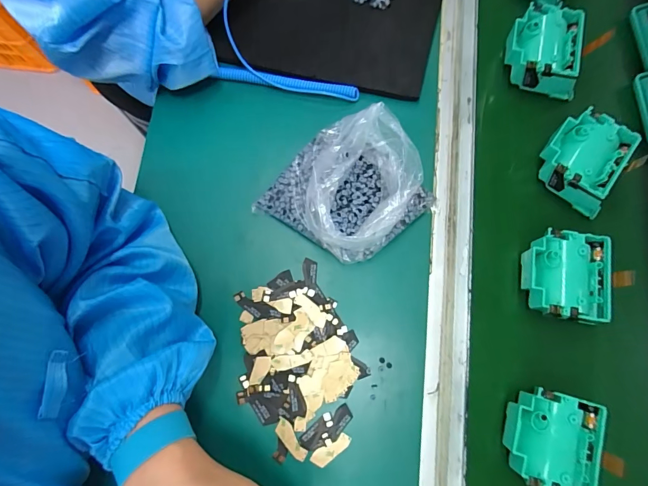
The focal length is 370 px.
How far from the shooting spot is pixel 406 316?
33.9 cm

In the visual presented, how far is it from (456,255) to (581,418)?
16.0 cm

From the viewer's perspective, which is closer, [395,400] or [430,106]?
[395,400]

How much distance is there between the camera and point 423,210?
35.6 cm

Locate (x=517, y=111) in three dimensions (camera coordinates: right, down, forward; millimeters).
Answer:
(207, -140, 393)

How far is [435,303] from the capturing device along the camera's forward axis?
1.124 ft

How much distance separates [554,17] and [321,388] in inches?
16.89

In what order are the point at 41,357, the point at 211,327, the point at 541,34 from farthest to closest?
1. the point at 541,34
2. the point at 211,327
3. the point at 41,357

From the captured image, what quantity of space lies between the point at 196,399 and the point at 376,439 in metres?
0.161

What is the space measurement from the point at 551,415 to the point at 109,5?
0.473m

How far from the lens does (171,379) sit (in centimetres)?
27.0

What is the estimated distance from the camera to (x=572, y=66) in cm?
36.6

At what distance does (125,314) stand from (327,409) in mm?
184

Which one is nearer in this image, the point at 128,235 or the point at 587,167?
the point at 128,235

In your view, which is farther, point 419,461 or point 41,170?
point 419,461

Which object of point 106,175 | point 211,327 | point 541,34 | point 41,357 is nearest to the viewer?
point 41,357

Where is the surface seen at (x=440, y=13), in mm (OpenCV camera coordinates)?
(130, -255, 411)

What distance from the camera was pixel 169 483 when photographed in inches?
8.97

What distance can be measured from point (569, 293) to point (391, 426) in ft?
0.623

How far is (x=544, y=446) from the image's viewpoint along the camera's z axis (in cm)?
28.8

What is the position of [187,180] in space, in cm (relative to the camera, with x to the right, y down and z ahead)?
(-15.0, -6.8, 40.4)

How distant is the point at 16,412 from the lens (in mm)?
203

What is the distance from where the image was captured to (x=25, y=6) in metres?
0.282
